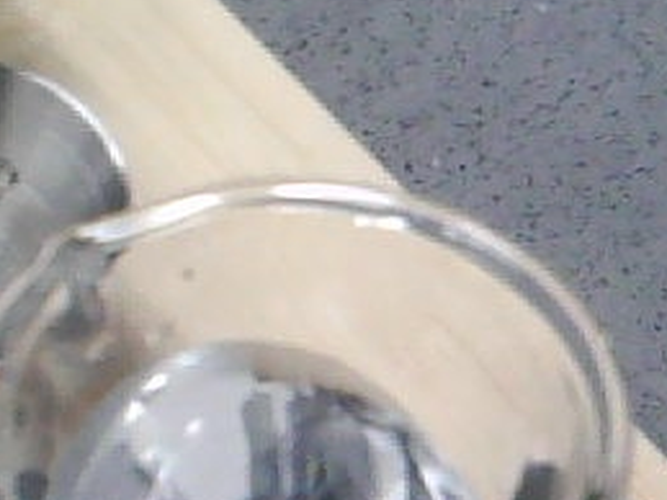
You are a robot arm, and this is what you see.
Operator: Which one is more in the foreground, the spot at pixel (83, 158) or the spot at pixel (68, 395)?
Robot: The spot at pixel (68, 395)
Operator: Can you tell how far the spot at pixel (114, 292) is from the camera?
Robot: Around 114 mm
Operator: Looking at this photo, is the spot at pixel (300, 385) farther from the camera than the spot at pixel (619, 259)? Return a boolean.
Robot: False
Operator: depth of the spot at pixel (601, 444)
Robot: Around 107 mm
Operator: Tell me the distance from the camera to the spot at pixel (281, 243).
Robot: Around 116 mm
